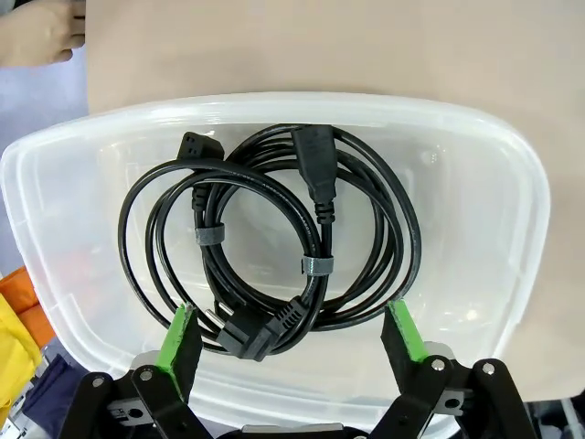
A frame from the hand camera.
Q1. I'd like the distance from the camera to the point at <231, 277>.
A: 11 cm
B: 2 cm
C: 5 cm
D: 24 cm
A1. D

Q2. Estimate depth: the point at <307, 128>.
A: 34 cm
B: 65 cm
C: 18 cm
A2. C

Q3. Say which is more distant from the camera: the point at <223, 50> or the point at <290, 241>.
A: the point at <290, 241>
B: the point at <223, 50>
A3. A

Q4. Determine whether the point at <49, 102> or the point at <174, 252> is closer to the camera.
A: the point at <174, 252>
B: the point at <49, 102>
A4. A

